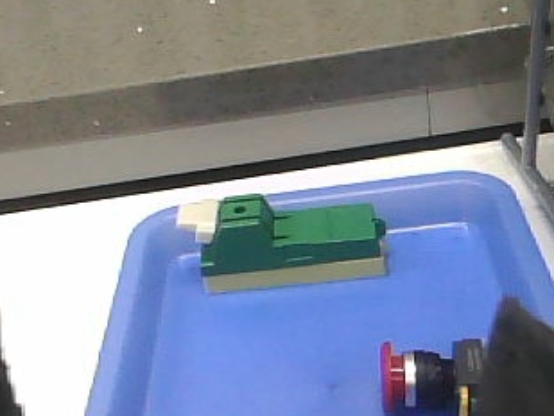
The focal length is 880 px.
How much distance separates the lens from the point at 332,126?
2.248 feet

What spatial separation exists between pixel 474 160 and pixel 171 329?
0.269 m

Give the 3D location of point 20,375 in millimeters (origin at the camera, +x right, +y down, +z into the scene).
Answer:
(-158, 103, 544)

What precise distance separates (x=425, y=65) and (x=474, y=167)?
0.278ft

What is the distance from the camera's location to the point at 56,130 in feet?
2.206

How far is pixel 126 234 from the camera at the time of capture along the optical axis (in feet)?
2.151

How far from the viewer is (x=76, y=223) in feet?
2.223

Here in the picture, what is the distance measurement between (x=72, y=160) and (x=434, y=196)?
11.29 inches

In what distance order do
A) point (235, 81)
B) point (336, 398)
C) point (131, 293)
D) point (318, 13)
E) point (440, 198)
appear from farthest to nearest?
point (318, 13)
point (235, 81)
point (440, 198)
point (131, 293)
point (336, 398)

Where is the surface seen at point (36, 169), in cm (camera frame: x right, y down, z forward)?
(-19.1, -3.1, 69.5)

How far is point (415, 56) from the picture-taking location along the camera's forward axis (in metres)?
0.647

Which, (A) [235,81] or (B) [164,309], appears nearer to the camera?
(B) [164,309]

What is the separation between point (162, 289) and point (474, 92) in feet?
0.924

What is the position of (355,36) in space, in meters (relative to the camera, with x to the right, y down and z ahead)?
(0.060, -0.130, 0.663)

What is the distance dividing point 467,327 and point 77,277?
0.272 meters

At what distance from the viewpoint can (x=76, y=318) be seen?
583 mm

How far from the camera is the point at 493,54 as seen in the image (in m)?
0.649

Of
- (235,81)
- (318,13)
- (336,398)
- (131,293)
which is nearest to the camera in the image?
(336,398)

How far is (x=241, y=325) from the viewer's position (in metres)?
0.548

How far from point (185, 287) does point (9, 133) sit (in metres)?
0.202

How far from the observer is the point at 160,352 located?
538 mm

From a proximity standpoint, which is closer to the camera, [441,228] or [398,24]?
[441,228]

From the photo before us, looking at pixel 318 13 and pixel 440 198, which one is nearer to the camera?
pixel 440 198
